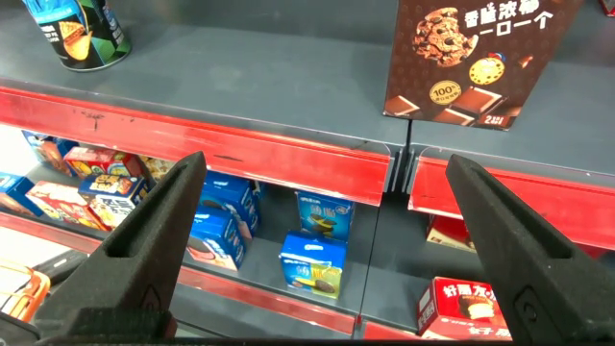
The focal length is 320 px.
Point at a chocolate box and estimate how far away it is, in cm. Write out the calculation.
Position in the image: (475, 48)
Edge pixels: (393, 49), (545, 65)
Size in the image = √((545 − 393)² + (65 − 49)²) = 153 px
True size ≈ 9.0 cm
Distance = focal length × true size ÷ size in the image = 320 × 9.0 ÷ 153 = 18.8 cm
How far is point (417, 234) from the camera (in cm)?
62.0
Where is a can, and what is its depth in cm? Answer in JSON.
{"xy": [78, 23], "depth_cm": 28.2}
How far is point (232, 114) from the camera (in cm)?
25.8
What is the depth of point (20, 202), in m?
0.62
